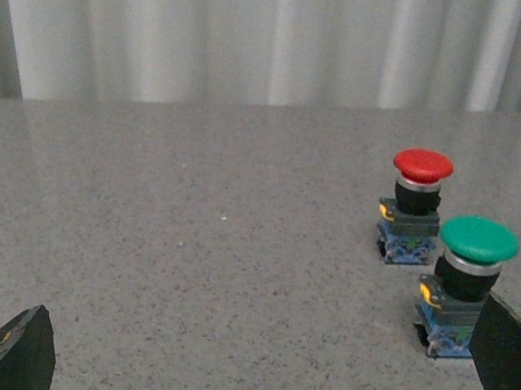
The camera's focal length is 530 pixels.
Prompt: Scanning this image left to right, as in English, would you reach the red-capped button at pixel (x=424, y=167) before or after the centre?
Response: after

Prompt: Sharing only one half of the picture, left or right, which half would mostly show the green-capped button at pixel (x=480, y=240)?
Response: right

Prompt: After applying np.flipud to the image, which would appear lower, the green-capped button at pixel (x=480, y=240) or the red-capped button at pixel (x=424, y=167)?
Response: the red-capped button

